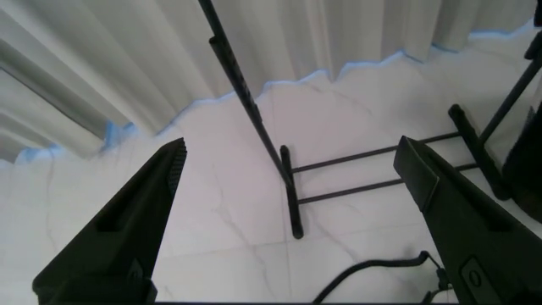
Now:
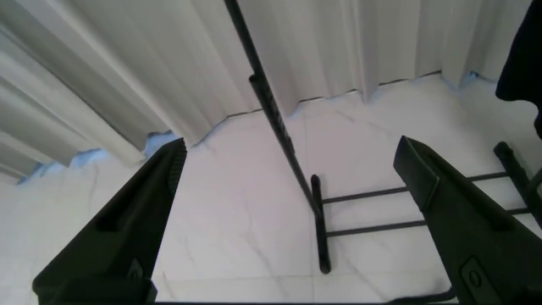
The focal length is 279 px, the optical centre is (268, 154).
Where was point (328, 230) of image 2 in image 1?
[299, 197]
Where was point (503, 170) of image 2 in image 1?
[456, 130]
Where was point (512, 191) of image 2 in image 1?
[464, 150]
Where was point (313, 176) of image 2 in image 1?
[282, 147]
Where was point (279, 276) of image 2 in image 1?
[253, 245]
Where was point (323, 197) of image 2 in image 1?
[293, 167]
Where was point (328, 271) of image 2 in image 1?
[300, 236]
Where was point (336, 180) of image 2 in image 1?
[304, 149]
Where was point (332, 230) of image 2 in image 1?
[303, 198]
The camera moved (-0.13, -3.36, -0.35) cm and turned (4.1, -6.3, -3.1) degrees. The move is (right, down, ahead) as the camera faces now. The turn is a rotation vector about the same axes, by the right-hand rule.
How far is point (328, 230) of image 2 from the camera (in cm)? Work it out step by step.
Same point in image 1: (299, 197)
Lens distortion: small
With the camera's turn undone = (299, 197) rotated by (-4.1, 6.3, 3.1) degrees = (328, 221)
Disparity in y = 221 - 230 = -9 px, too small to triangulate
Depth by eye ≈ 107.9 cm
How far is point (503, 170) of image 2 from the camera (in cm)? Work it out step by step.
Same point in image 1: (456, 130)
Lens distortion: small
With the camera's turn undone = (456, 130) rotated by (-4.1, 6.3, 3.1) degrees = (504, 161)
Disparity in y = 161 - 170 = -9 px, too small to triangulate
Depth by eye ≈ 99.9 cm
